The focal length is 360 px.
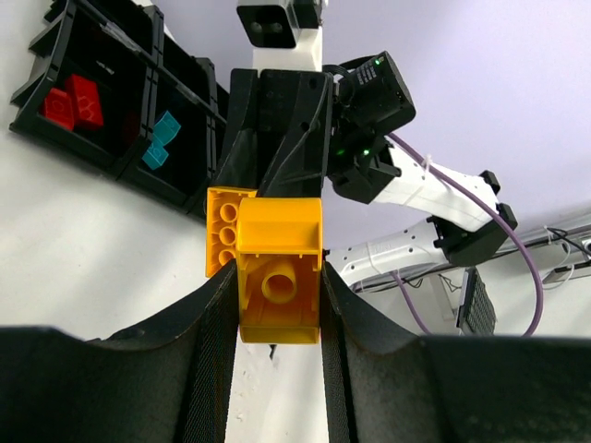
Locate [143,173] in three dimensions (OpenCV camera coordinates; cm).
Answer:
(-20.0, -6.6, 47.8)

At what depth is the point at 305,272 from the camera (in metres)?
0.13

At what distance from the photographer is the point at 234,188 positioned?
25.5 cm

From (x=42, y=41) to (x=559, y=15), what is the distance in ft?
2.59

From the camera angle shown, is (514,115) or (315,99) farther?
(514,115)

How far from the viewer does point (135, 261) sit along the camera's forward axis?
0.47m

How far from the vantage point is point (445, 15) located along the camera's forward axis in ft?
2.12

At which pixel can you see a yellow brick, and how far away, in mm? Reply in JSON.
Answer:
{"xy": [279, 281], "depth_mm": 137}

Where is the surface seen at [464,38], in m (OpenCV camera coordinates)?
(0.315, -0.342, 0.659)

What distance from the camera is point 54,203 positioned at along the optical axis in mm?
403

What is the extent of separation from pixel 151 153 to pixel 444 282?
811 mm

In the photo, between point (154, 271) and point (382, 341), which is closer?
point (382, 341)

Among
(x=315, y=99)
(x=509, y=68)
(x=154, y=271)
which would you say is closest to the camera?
(x=315, y=99)

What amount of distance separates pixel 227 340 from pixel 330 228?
2.823ft

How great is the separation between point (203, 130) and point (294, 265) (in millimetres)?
508

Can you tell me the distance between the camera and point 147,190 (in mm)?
495

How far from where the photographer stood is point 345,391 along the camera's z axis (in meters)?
0.07

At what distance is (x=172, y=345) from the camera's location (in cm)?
6.6
